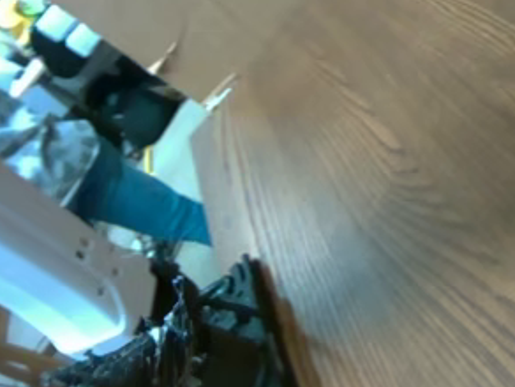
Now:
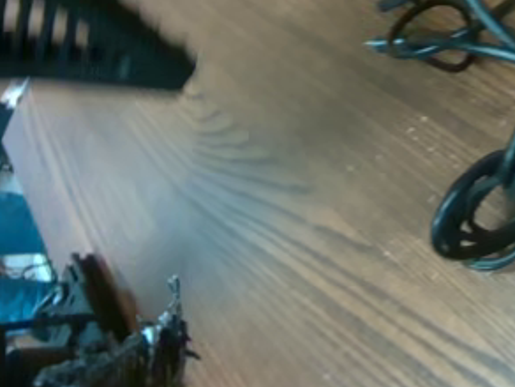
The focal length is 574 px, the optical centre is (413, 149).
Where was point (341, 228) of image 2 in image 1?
out of view
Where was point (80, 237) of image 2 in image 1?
[248, 241]
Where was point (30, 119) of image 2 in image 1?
[222, 126]
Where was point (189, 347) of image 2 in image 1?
[342, 369]
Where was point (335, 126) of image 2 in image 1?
out of view
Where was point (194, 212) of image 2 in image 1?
[373, 251]
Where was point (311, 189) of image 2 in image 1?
[501, 262]
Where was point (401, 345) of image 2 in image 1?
out of view
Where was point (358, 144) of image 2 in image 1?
out of view
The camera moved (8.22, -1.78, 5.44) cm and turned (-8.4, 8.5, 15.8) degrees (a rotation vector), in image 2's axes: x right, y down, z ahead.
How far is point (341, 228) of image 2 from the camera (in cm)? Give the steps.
Match in image 1: out of view, so can't triangulate
Depth by eye ≈ 36.0 cm
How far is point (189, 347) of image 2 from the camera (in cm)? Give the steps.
Match in image 1: (342, 369)
Lens distortion: small
With the camera's turn undone = (342, 369) rotated by (8.4, -8.5, -15.8) degrees = (310, 303)
Shift in x = 310 - 189 = 121 px
Pixels from centre = 310 - 413 = -103 px
Depth = (focal length · move right - pixels from centre · move ahead) / shift = (574 · 8.22 - (-103) · 5.44) / 121 = (4718.28 - (-560.32)) / 121 = 5278.6 / 121 = 43.6 cm
